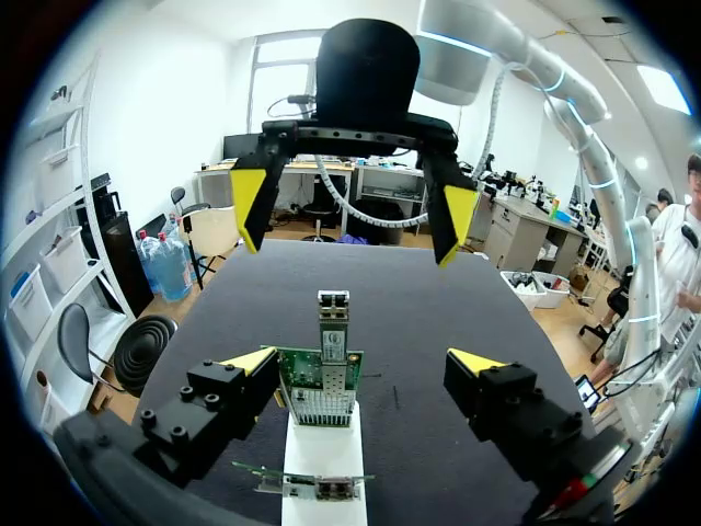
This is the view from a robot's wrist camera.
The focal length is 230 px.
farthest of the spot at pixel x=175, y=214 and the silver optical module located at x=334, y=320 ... spot at pixel x=175, y=214
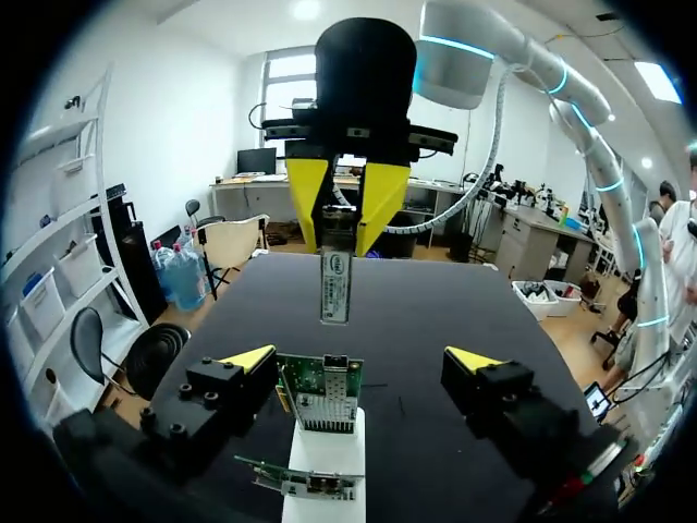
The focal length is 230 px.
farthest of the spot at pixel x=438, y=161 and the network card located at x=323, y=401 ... spot at pixel x=438, y=161
